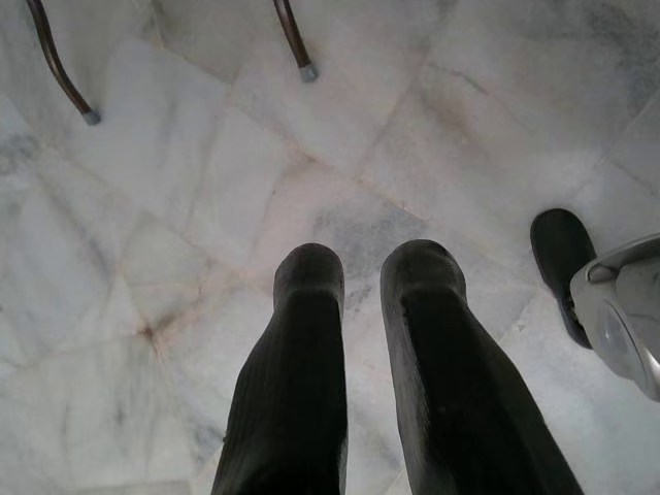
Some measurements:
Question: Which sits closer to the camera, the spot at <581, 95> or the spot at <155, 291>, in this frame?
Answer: The spot at <581, 95>

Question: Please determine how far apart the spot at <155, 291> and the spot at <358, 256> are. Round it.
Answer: 40 centimeters

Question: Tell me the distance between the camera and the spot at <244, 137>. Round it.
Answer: 69 centimeters

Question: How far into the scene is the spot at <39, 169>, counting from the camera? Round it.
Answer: 88 centimeters

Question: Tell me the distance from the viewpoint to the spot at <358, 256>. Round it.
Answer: 65 centimeters

